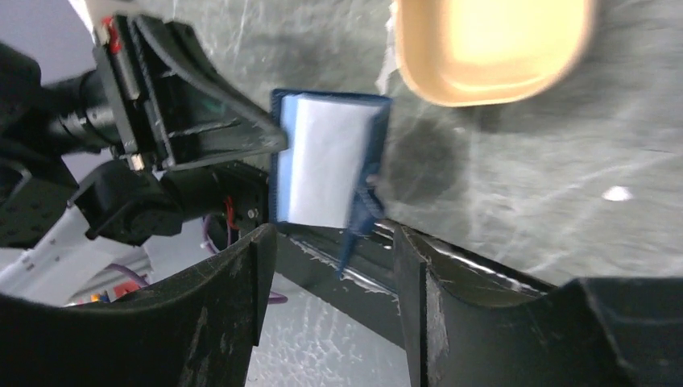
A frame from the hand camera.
**Question:** Hey, is the small dark blue folding wallet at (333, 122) within 60 mm of your fingertips right now? (yes/no)
**Answer:** No.

**Question:** In 3D, how far are the fingertips from the tan oval dish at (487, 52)? Tell me briefly.
**Answer:** Approximately 168 mm.

